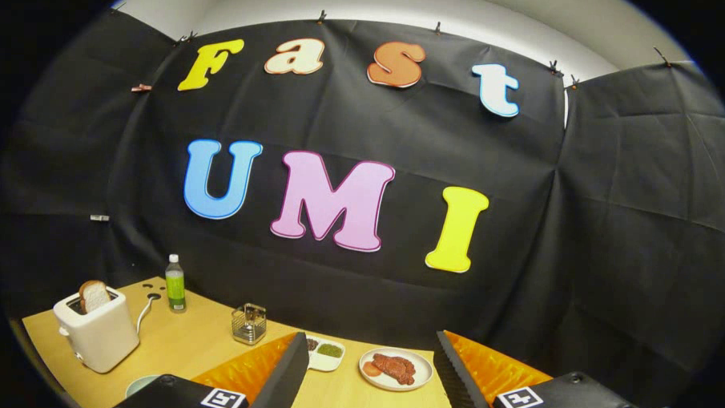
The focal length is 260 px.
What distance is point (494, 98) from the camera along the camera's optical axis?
0.782 metres

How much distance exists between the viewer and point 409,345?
76.6cm

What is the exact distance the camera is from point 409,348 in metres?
0.764

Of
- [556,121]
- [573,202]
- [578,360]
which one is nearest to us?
[578,360]

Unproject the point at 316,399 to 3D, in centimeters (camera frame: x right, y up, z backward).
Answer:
(-10.9, -47.4, -40.6)

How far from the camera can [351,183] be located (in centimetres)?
80.4

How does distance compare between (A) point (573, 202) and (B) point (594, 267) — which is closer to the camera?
(B) point (594, 267)

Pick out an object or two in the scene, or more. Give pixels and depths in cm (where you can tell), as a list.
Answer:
- toaster (98, 329)
- small wire holder (249, 323)
- small two-part dish (327, 353): 59.7 cm
- bottle (175, 284): 63.5 cm

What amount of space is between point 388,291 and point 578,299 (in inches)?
24.99

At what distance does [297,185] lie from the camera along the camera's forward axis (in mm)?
815

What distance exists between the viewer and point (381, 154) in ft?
2.645

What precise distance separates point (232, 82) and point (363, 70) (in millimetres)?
524

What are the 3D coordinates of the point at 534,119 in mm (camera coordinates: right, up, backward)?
(619, 378, -770)

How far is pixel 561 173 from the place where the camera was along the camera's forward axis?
749 mm

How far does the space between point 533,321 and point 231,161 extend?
1234 mm

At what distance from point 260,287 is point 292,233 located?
0.250m

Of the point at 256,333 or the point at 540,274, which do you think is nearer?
the point at 256,333

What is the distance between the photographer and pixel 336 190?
80.7 cm
